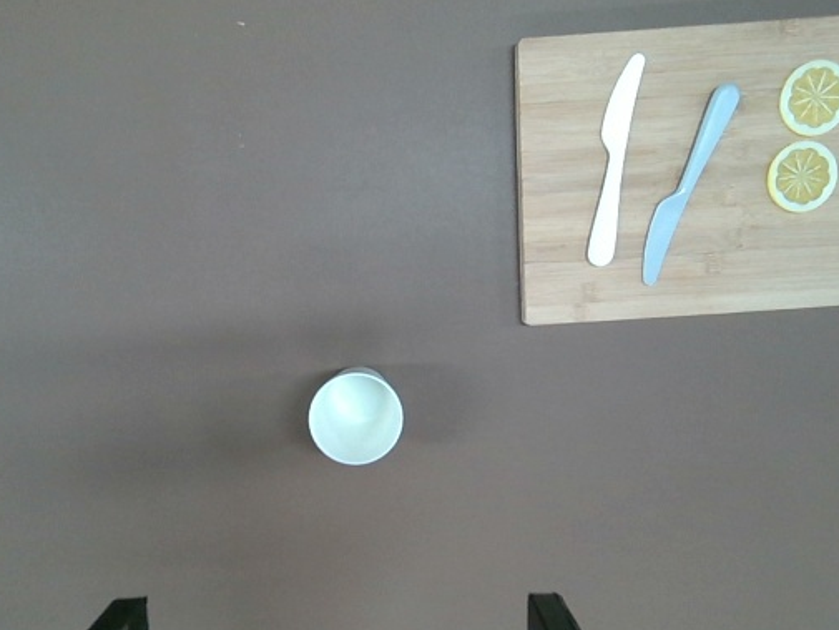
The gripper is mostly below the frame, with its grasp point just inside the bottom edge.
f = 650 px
For the fingertips to be even with the cup, the arm must advance 16.9 inches.
